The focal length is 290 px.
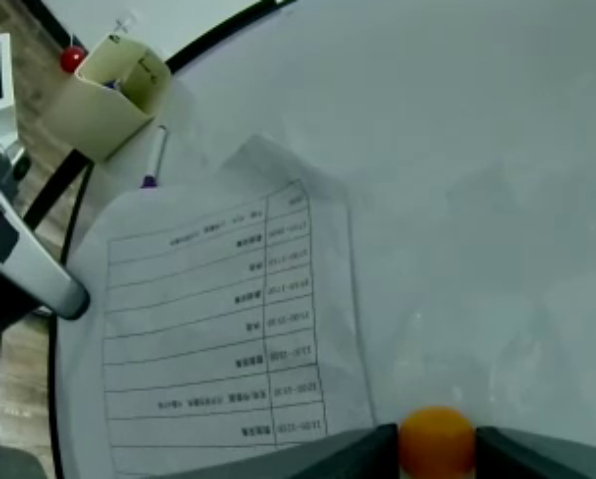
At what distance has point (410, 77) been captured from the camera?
7.16 inches

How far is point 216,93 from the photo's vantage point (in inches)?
12.21

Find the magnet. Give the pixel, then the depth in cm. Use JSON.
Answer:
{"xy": [436, 444], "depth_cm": 8.9}

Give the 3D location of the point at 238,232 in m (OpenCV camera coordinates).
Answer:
(-0.036, -0.004, 0.190)

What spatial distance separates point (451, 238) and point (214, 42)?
44.5 cm

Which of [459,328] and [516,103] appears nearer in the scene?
[459,328]

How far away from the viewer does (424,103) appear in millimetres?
165

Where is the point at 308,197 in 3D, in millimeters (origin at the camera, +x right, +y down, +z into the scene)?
(5, -23, 173)

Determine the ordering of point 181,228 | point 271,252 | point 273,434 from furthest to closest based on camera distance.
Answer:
point 181,228 > point 271,252 > point 273,434

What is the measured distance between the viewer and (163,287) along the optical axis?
0.688 feet

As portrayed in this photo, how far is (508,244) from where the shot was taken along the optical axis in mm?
103

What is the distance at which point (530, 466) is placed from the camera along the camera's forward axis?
4.8 cm

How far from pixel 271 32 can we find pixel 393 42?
178 millimetres

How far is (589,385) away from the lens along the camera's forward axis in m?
0.063

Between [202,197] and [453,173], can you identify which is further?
[202,197]

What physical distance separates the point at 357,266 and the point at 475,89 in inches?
5.15

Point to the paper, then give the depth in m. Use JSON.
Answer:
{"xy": [222, 324], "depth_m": 0.166}

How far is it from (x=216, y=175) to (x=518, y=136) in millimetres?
201

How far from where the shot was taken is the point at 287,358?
5.37 inches
